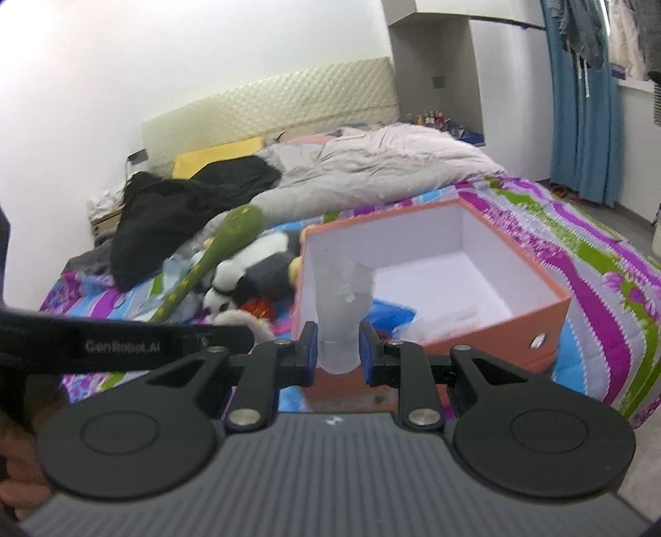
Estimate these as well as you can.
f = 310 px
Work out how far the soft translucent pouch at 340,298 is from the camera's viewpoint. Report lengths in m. About 0.136 m.
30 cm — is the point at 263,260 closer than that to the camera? No.
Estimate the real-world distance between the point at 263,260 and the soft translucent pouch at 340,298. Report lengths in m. About 0.434 m.
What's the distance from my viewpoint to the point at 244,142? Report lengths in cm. About 189.8 cm.
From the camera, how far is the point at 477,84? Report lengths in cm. About 159.7 cm.
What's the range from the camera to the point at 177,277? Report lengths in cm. About 55.7 cm.
